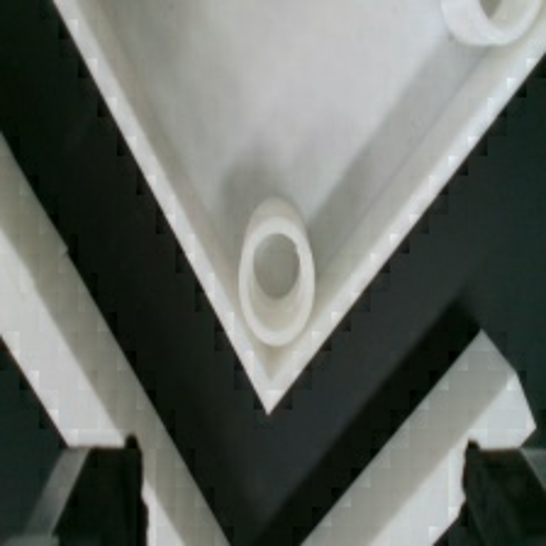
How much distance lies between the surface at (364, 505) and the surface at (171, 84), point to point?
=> 6 in
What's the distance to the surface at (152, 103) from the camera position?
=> 7 in
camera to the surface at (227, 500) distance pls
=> 8 in
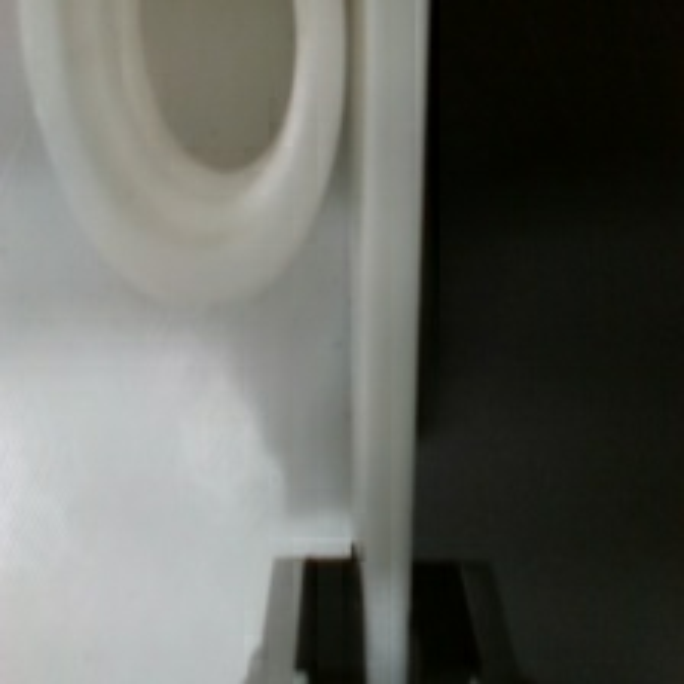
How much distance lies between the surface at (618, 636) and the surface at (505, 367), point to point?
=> 2 in
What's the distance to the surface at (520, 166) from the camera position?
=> 4 in
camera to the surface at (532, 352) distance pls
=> 4 in
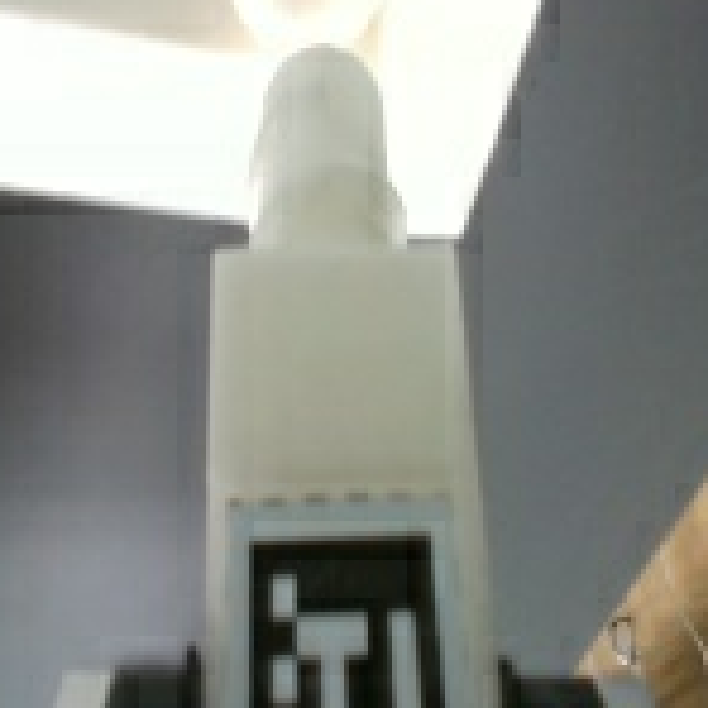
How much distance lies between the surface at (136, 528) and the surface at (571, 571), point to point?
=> 7 in
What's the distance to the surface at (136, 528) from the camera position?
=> 11 in
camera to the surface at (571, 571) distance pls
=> 13 in
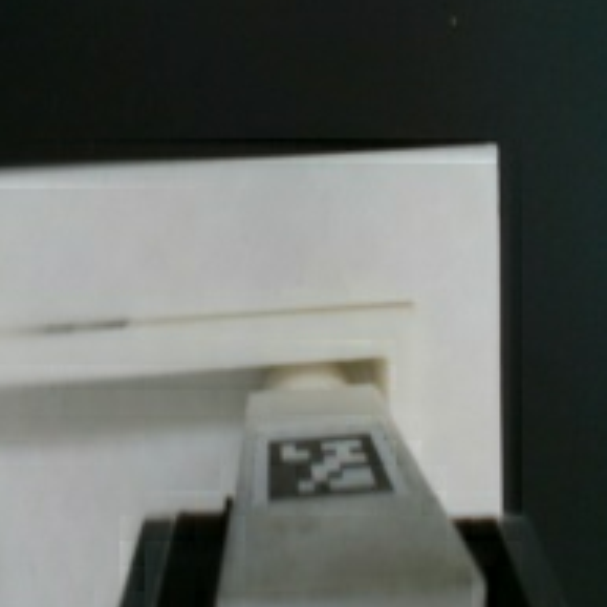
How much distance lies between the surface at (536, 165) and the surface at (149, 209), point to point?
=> 4 in
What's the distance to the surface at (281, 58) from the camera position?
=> 6 in
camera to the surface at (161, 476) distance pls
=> 6 in
